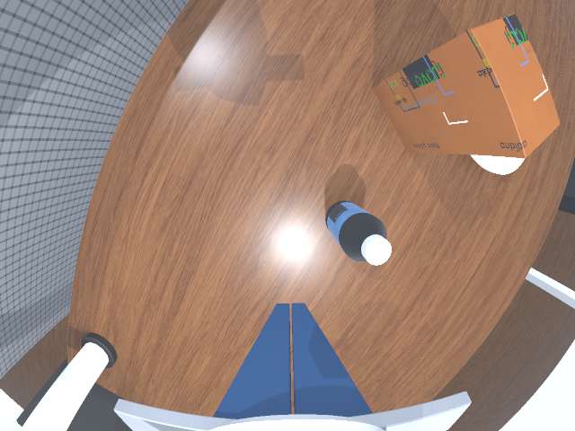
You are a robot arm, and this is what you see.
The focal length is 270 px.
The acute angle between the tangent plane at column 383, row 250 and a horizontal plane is 0 deg.
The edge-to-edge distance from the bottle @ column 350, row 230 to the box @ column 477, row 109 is 12cm.
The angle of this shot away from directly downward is 13 deg.
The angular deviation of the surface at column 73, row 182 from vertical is 0 deg.
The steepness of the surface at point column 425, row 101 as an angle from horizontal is 90 deg.
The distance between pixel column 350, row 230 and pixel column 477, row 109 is 19cm.
